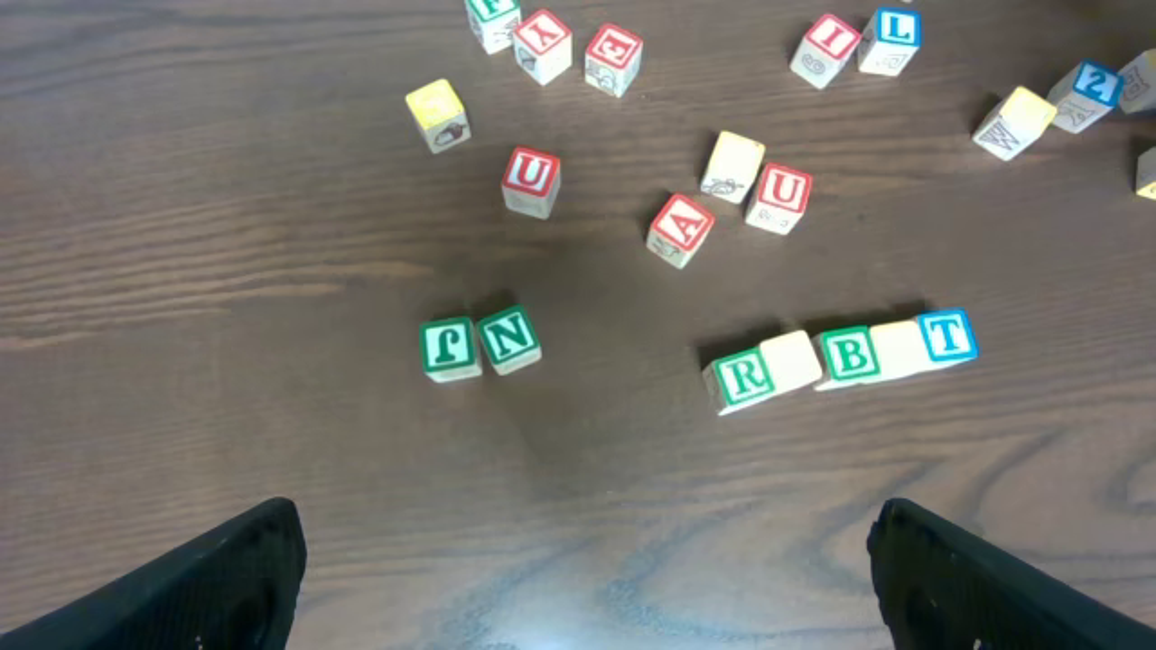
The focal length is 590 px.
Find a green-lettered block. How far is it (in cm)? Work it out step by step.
Position in the image: (512, 342)
Edges: (498, 313), (522, 367)
Size in the image = √((522 - 498)² + (367 - 313)²) = 59 px
Real size ≈ 3.5 cm
Depth = focal length · real size / size in the image = 590 · 3.5 / 59 = 35.0 cm
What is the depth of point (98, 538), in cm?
33.4
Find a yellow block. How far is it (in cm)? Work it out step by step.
Position in the image: (436, 105)
Edges: (414, 113), (454, 93)
Size in the image = √((454 - 414)² + (113 - 93)²) = 45 px
Real size ≈ 2.9 cm
Depth = focal length · real size / size in the image = 590 · 2.9 / 45 = 38.0 cm
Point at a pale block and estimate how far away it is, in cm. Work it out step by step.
Position in the image: (736, 159)
Edges: (722, 197), (744, 138)
Size in the image = √((744 - 722)² + (197 - 138)²) = 63 px
Real size ≈ 3.9 cm
Depth = focal length · real size / size in the image = 590 · 3.9 / 63 = 36.5 cm
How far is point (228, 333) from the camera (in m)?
0.369
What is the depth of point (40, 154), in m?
0.403
